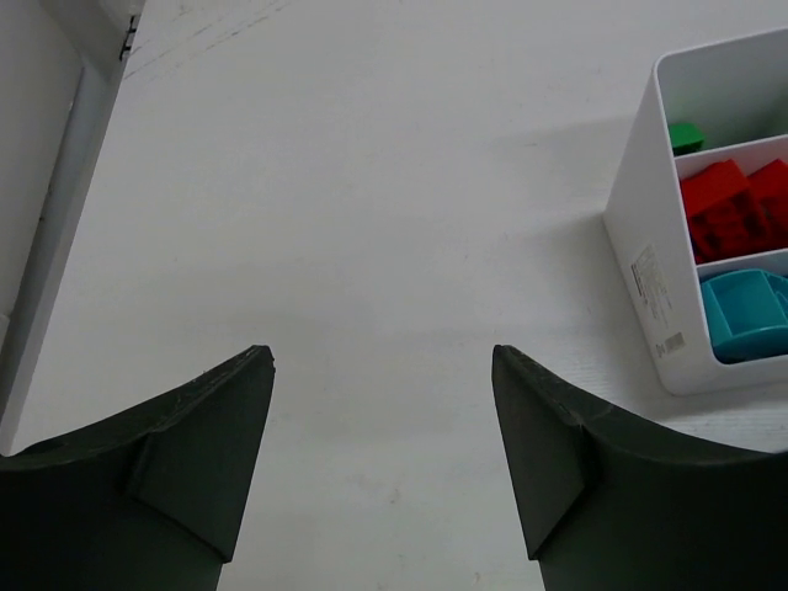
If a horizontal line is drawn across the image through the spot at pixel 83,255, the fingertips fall below it.
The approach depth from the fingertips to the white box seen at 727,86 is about 6.7 in.
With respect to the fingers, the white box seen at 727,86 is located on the right.
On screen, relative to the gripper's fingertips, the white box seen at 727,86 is higher.
